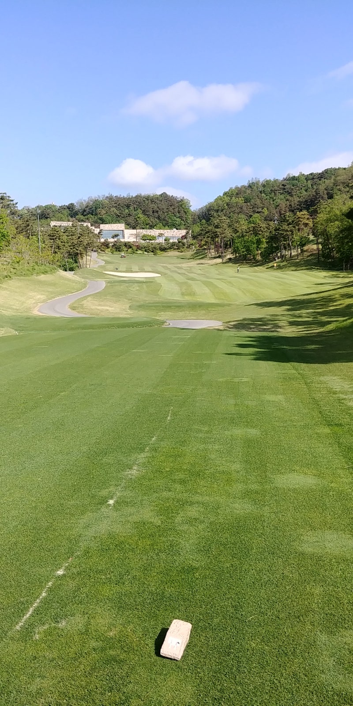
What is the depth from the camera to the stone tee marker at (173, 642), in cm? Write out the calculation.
Edge pixels: (183, 621), (169, 658)
Physical span across the line of sight ~ 28.8 cm
Span in pixels = sqrt((183 - 169)**2 + (658 - 621)**2) = 40 px
Focal length ~ 450 px
Depth = focal length * physical span / span in pixels = 450 * 28.8 / 40 = 324.0 cm
